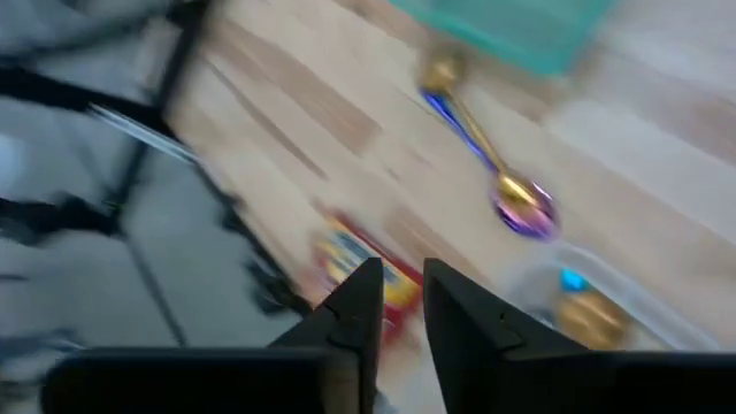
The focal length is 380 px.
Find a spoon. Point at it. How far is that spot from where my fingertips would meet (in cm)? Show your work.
Where the fingertips would meet: at (406, 273), depth ≈ 10.9 cm
Spoon: at (524, 208), depth ≈ 33.4 cm
Ahead = object depth - fingertip depth = 33.4 - 10.9 = 22.5 cm
Right of the fingertips ≈ 12.8 cm
Down from the fingertips ≈ -1.9 cm
Straight-line distance = sqrt(ahead^2 + right^2 + down^2) = sqrt(22.5^2 + 12.8^2 + (-1.9)^2) = 26.0 cm
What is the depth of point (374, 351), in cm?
7.9
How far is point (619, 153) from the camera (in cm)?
30.4
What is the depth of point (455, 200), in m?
0.38
